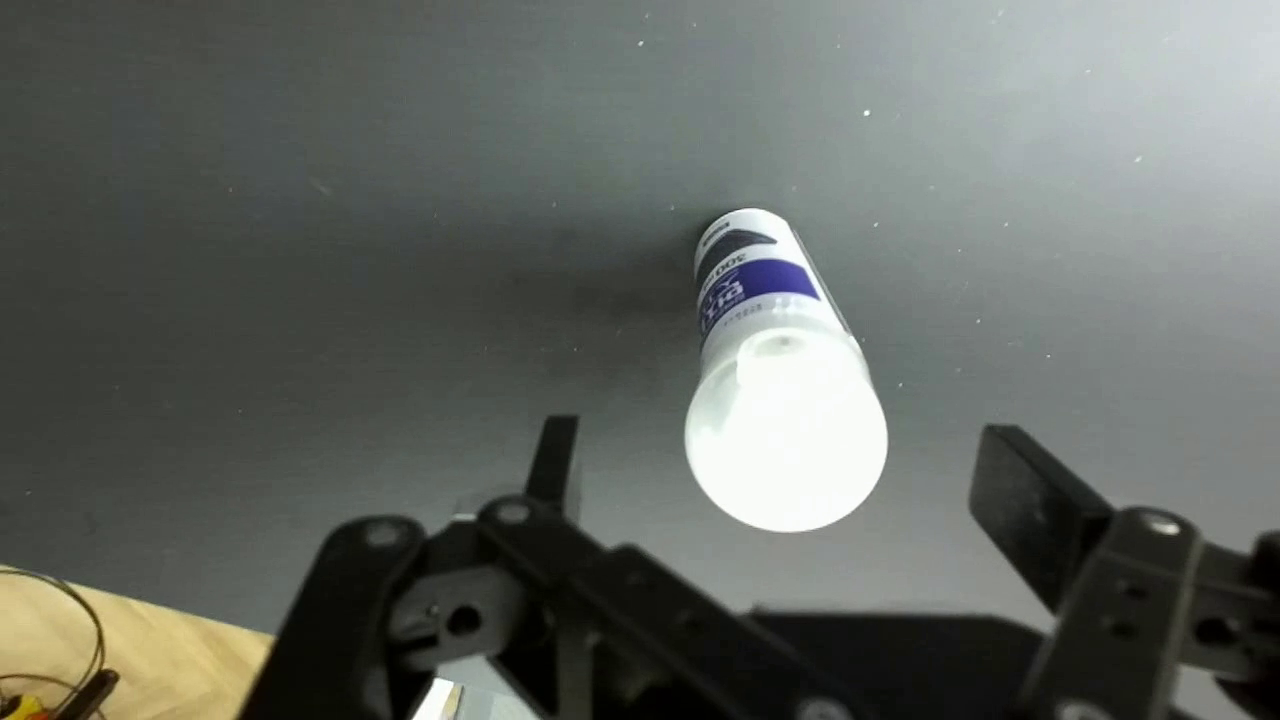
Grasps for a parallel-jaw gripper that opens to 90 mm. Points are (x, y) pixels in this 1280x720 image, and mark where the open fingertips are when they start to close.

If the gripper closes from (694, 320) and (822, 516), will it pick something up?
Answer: Yes

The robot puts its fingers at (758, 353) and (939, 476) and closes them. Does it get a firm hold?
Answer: No

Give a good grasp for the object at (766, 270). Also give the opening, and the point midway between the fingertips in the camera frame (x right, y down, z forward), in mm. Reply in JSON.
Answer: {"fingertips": [[649, 437], [904, 436]], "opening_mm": 85, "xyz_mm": [44, 25, 245]}

